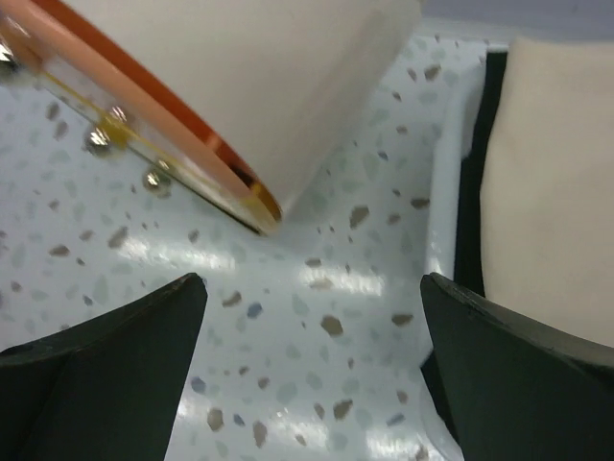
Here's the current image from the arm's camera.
**Could you estimate how far the white tray located at [443, 183] is from the camera, in millimetres?**
248 millimetres

**Could you estimate how far the spot at pixel [463, 205] is from the camera, in millimetres?**
245 millimetres

**Could you estimate how far the spot at pixel [233, 290] is from the camera, in millimetres?**
346 millimetres

**Could you estimate how far the spot at pixel [507, 243] is from the camera, in millimetres?**
218 millimetres

**Could you estimate how far the spot at pixel [478, 327] is from the camera, in millimetres?**
99 millimetres

**Could you estimate how far the spot at pixel [110, 256] is from the camera, in millimetres?**
356 millimetres

**I want to know how far the spot at pixel [71, 392] is from the camera. (in millimetres)**
70 millimetres

**How far is it from the white tray located at [443, 183] over to the spot at pixel [233, 290], in millimetres?**
205 millimetres

